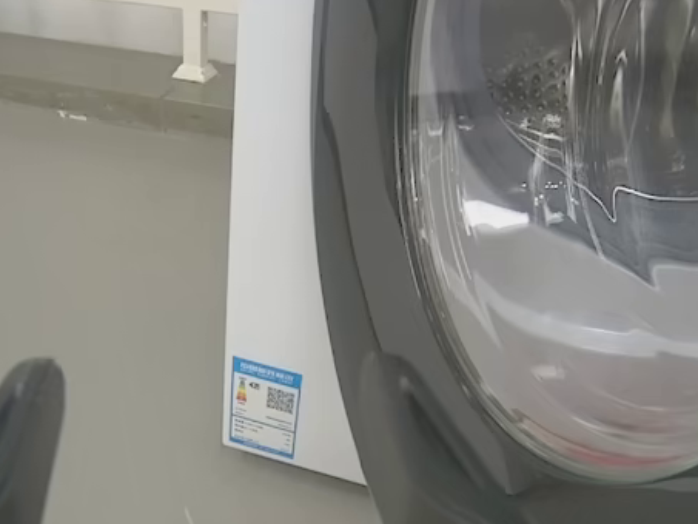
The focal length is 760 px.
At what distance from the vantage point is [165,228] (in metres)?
1.051

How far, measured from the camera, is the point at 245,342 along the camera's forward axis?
685 millimetres

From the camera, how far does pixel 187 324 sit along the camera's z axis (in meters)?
0.881

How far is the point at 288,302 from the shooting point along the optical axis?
654 millimetres

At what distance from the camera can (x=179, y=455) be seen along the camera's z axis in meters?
0.708

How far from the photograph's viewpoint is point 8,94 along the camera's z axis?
4.229 feet

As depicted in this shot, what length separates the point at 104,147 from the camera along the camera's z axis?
4.053 ft

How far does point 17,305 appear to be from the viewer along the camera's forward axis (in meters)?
0.843
